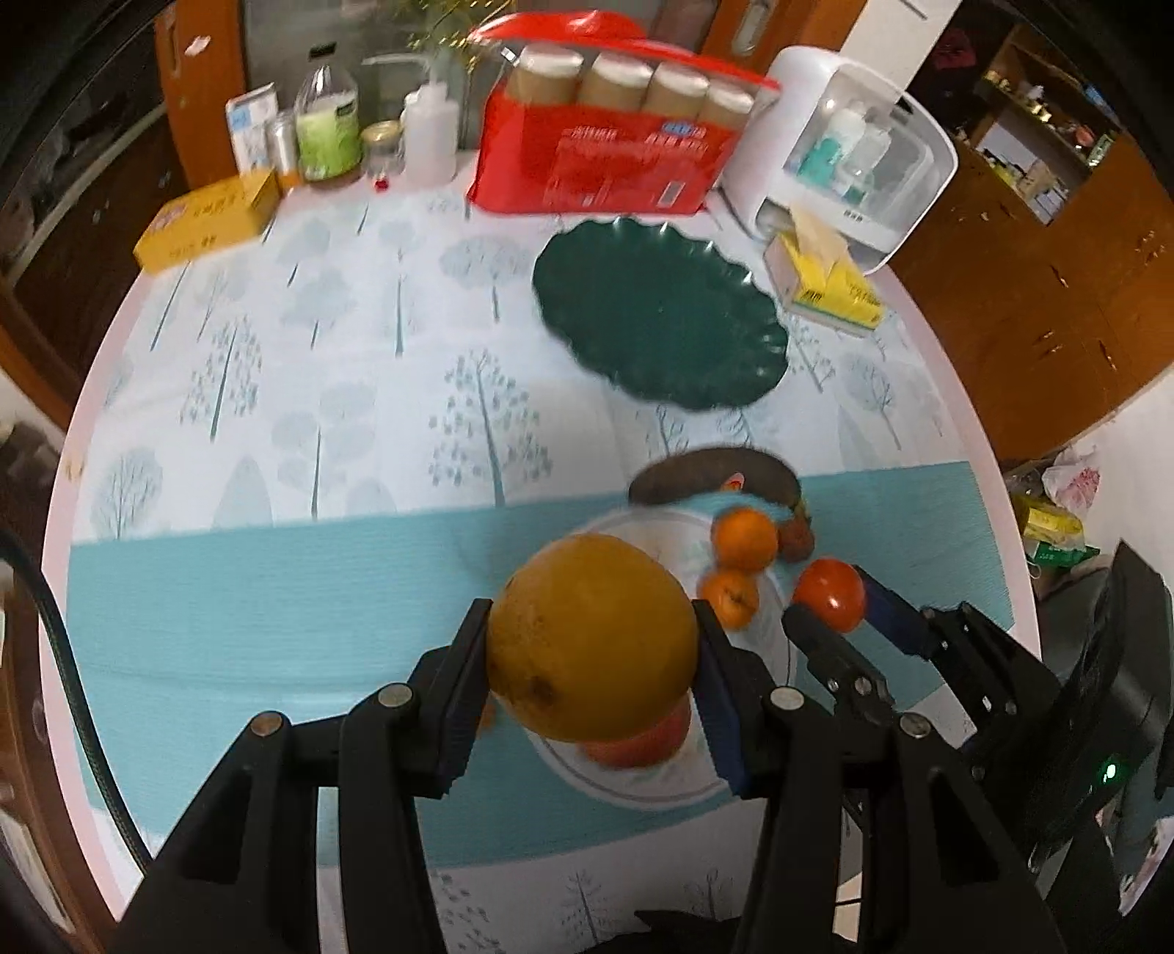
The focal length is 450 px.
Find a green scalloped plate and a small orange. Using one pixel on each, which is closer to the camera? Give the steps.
Green scalloped plate: at (650, 306), depth ≈ 38.4 cm
Small orange: at (743, 538), depth ≈ 28.4 cm
Compare the depths: 28.4 < 38.4
Answer: small orange
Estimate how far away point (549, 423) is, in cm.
32.2
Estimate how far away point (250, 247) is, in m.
0.334
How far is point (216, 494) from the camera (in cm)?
24.6
